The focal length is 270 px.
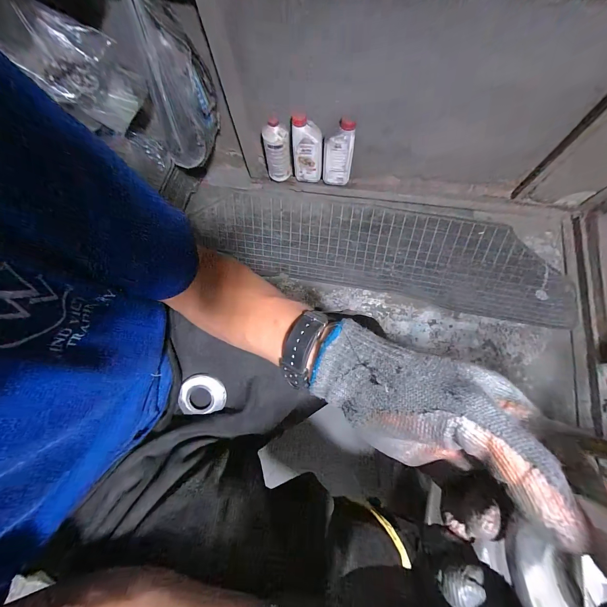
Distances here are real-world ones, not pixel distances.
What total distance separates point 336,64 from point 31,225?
2.839 feet

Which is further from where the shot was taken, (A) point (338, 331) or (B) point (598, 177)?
(B) point (598, 177)

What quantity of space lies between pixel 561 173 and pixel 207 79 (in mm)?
1118

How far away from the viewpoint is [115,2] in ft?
1.91

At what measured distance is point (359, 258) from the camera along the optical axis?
990mm

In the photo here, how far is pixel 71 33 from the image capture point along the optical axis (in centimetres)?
58.5

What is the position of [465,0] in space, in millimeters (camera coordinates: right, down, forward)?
(318, -596, 534)

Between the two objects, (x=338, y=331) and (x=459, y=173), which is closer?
(x=338, y=331)

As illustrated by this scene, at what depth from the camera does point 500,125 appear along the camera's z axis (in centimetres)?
80.2

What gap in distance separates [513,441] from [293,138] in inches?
37.28

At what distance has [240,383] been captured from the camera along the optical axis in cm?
40.1

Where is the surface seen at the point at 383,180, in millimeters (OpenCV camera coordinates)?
(311, -476, 1048)

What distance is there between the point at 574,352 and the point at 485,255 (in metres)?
0.39

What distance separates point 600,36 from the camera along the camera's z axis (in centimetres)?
57.0

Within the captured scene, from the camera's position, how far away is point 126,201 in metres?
0.23

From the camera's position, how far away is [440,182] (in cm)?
99.7

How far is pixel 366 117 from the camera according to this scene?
884 millimetres

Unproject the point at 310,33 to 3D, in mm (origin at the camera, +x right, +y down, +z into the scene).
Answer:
(17, -680, 685)

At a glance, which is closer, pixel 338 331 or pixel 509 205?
pixel 338 331

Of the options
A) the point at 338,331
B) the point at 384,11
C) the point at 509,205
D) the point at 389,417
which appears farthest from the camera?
the point at 509,205

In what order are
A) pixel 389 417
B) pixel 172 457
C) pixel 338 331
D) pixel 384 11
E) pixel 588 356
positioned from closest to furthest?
pixel 389 417 < pixel 338 331 < pixel 172 457 < pixel 384 11 < pixel 588 356

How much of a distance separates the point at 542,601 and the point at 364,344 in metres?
0.14

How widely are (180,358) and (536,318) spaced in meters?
1.07
